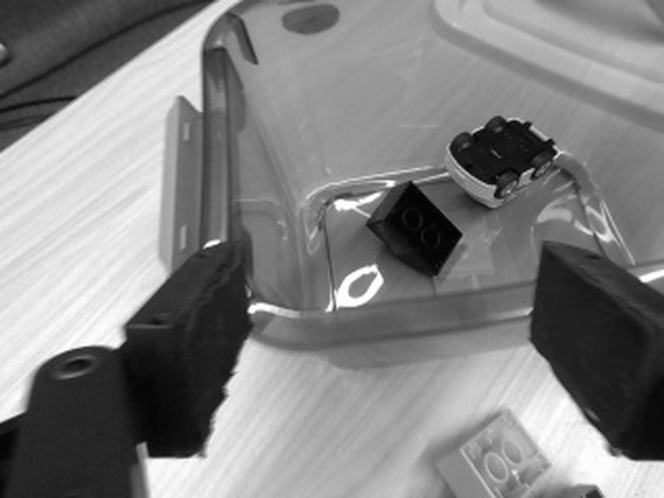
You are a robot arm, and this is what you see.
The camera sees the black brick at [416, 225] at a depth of 258 millimeters.
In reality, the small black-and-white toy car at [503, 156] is 43 millimeters wide.
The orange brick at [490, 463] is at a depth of 200 millimeters.
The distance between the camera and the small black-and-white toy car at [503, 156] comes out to 258 millimeters.
